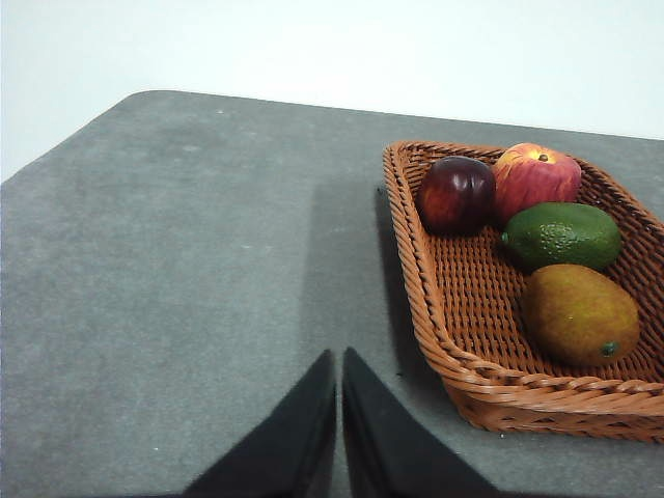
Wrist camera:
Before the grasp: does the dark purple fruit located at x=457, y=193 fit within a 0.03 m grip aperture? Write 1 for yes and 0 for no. 0
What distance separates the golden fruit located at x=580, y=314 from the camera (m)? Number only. 0.255
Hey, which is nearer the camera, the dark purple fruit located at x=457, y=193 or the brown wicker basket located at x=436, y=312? brown wicker basket
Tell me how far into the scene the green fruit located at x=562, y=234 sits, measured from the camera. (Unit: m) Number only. 0.327
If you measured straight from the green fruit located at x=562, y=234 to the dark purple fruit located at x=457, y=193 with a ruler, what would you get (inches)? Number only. 3.2
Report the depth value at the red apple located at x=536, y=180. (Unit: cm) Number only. 36.6
